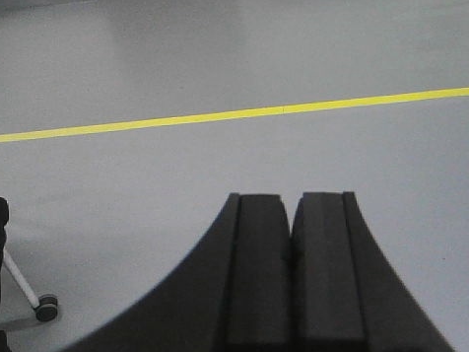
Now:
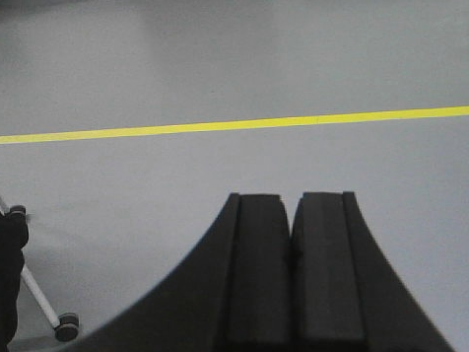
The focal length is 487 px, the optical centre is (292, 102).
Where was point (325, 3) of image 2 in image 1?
[289, 2]
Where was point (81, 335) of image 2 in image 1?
[61, 317]
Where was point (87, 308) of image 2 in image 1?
[66, 289]
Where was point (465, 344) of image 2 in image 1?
[418, 297]
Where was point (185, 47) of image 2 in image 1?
[154, 47]
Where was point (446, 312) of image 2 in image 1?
[402, 270]
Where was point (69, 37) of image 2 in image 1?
[36, 41]
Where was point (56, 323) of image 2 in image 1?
[36, 304]
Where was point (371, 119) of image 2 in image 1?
[334, 107]
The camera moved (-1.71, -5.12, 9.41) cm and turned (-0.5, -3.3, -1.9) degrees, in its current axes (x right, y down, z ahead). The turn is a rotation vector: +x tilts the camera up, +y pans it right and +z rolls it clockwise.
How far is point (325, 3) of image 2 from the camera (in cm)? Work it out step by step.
Same point in image 1: (289, 2)
Lens distortion: small
Without the rotation = (289, 2) rotated by (0.5, 3.3, 1.9) degrees = (320, -2)
Parallax in x = 320 − 325 = -5 px, too small to triangulate
Depth by eye ≈ 272.0 cm
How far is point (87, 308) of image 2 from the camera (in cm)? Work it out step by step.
Same point in image 1: (66, 289)
Lens distortion: small
Without the rotation = (66, 289) rotated by (0.5, 3.3, 1.9) degrees = (94, 273)
Parallax in y = 273 − 308 = -35 px
Pixels from centre = 273 − 102 = 171 px
Depth = (focal length × move down − pixels from centre × move ahead) / parallax = (487 × (-5.12) − 171 × 9.41) / (-35) = (-2493.44 − 1609.11) / (-35) = -4102.55 / (-35) = 117.2 cm
